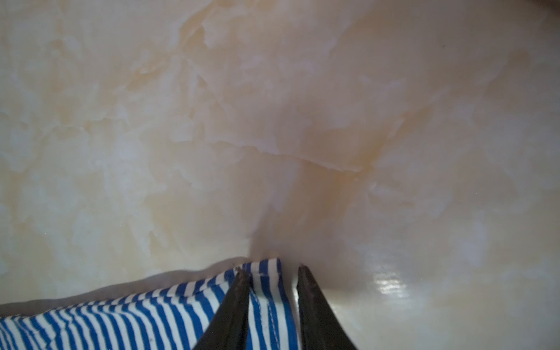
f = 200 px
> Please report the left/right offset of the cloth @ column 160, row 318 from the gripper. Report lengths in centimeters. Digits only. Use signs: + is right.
-6.1
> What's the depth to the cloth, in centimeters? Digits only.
10.7
